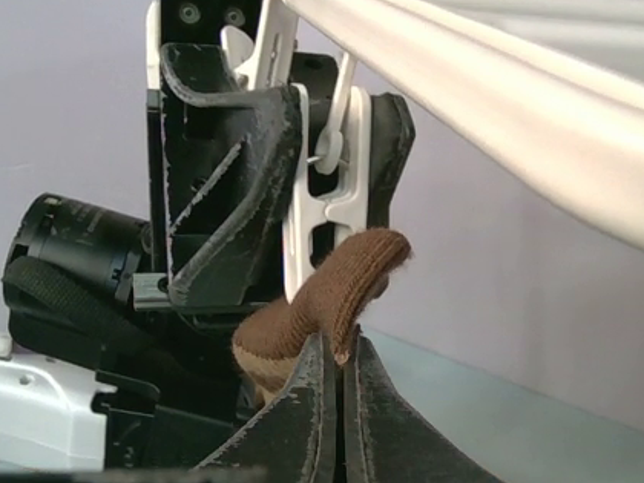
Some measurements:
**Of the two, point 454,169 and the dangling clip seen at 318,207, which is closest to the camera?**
dangling clip seen at 318,207

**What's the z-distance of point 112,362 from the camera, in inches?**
11.4

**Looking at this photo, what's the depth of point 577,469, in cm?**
66.9

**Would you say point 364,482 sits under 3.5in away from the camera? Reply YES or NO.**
YES

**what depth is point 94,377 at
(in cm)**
30.7

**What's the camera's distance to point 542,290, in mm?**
738

